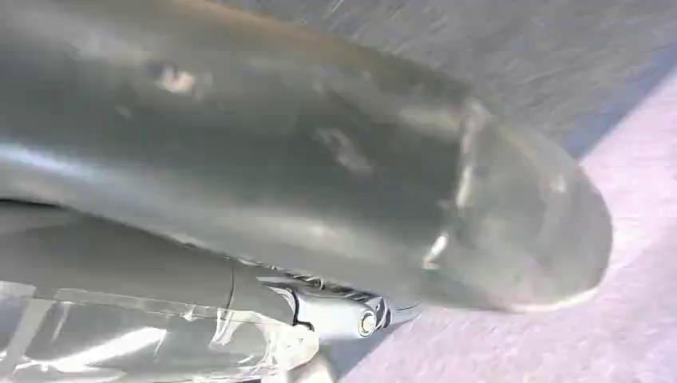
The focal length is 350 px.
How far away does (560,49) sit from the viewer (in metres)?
0.922

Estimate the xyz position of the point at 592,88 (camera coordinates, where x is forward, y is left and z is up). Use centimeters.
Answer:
(98.5, -73.0, 30.5)

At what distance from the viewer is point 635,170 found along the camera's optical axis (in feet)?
3.642

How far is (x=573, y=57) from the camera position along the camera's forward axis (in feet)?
3.086

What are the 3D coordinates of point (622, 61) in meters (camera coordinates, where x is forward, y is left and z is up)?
(0.987, -0.817, 0.382)

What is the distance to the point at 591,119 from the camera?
101.4 cm

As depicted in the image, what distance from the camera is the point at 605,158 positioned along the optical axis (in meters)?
1.066

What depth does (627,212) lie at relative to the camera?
1.139 m

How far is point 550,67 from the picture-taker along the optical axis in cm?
92.9

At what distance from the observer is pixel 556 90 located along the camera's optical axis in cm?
95.4

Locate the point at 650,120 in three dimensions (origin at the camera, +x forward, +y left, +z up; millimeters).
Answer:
(1076, -978, 230)

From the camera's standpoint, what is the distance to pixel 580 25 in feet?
3.017
